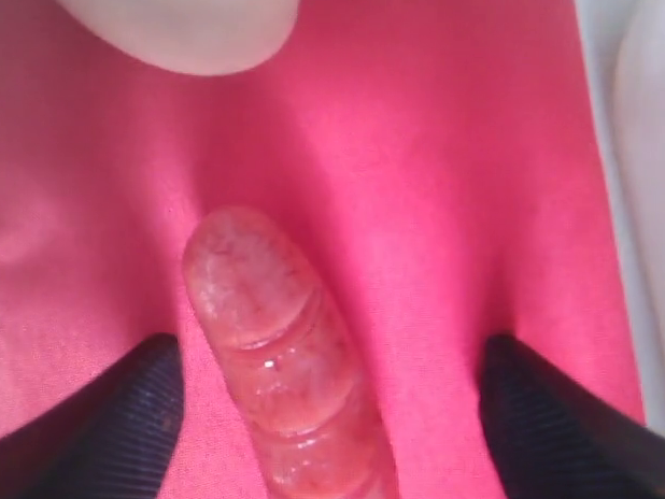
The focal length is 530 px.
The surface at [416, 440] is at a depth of 131 mm.
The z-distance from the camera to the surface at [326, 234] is 125 mm.
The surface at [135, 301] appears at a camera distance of 125 mm.
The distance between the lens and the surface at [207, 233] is 111 mm.
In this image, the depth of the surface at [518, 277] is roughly 127 mm.
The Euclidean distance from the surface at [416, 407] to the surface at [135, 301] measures 71 mm.
